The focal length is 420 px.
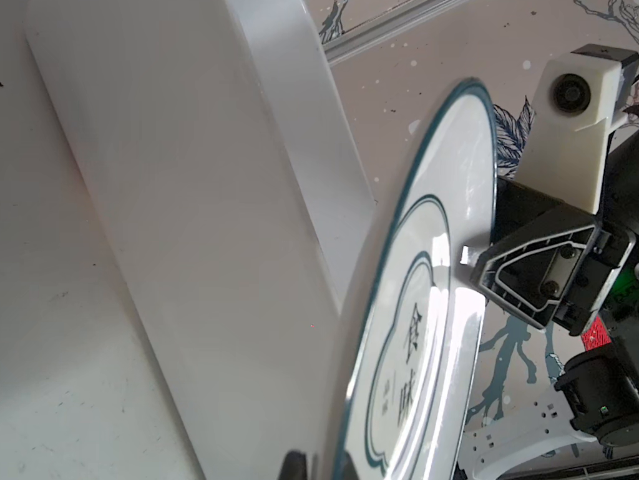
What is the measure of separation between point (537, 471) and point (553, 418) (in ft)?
1.723

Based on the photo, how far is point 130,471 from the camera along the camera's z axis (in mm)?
254

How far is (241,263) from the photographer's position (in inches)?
9.63

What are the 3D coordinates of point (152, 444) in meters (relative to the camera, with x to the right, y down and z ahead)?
(-0.108, 0.123, 0.275)

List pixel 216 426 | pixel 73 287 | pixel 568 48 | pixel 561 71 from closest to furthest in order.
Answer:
pixel 561 71
pixel 73 287
pixel 216 426
pixel 568 48

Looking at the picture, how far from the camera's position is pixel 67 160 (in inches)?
10.83

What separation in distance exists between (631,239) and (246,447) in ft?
0.846

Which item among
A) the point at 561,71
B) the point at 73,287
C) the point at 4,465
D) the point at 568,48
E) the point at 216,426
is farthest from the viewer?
the point at 568,48

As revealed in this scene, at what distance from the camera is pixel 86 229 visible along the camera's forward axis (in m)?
0.273

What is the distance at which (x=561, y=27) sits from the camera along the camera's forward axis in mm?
848

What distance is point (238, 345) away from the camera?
0.261 m

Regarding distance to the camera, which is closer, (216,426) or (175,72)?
(175,72)

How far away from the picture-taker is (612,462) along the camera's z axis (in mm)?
915

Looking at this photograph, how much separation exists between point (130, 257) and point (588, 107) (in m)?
0.281

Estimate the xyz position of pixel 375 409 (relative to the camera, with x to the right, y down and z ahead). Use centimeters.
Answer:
(1.7, 4.7, 12.8)

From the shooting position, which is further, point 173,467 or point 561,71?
point 173,467

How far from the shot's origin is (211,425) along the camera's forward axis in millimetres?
287

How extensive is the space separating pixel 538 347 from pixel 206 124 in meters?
0.931

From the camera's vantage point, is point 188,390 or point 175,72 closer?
point 175,72

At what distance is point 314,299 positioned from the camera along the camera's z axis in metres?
0.231

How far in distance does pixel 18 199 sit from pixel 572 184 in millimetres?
317

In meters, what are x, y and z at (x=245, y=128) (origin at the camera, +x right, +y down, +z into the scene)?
(-0.039, -0.055, 0.221)

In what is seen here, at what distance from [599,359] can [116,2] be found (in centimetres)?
58.9
